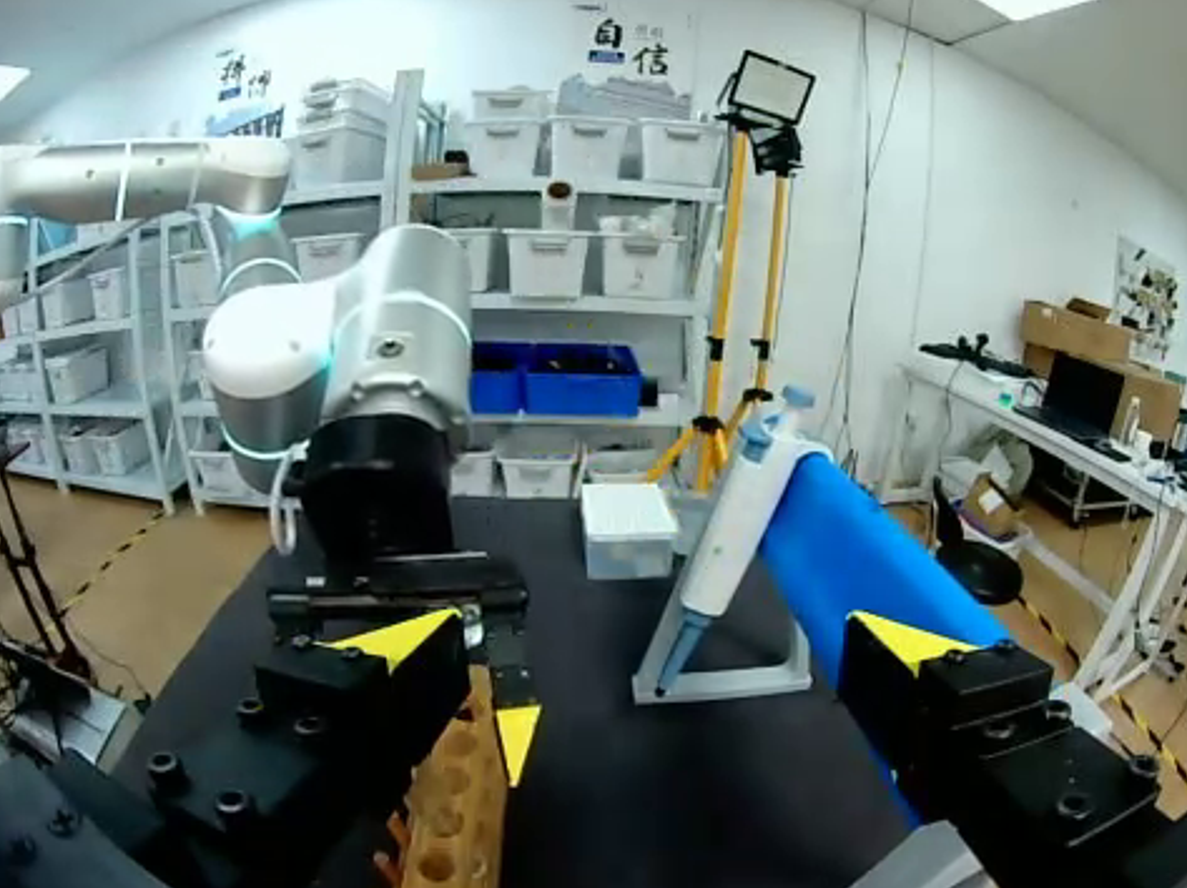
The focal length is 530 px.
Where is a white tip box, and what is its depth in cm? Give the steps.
Position in the image: (626, 523)
Endpoints: (583, 530), (678, 530)
Size in the image = 678 - 583 = 95 px
Physical size ≈ 10.8 cm
Depth = focal length * physical size / size in the image = 530 * 10.8 / 95 = 60.3 cm
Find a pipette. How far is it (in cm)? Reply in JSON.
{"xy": [726, 538], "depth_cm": 29.0}
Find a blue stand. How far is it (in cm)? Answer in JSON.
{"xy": [874, 585], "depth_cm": 19.5}
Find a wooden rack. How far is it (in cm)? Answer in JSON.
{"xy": [445, 851], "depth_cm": 19.5}
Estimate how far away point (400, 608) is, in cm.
22.6
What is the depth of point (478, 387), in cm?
179.4
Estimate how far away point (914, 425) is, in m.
2.713
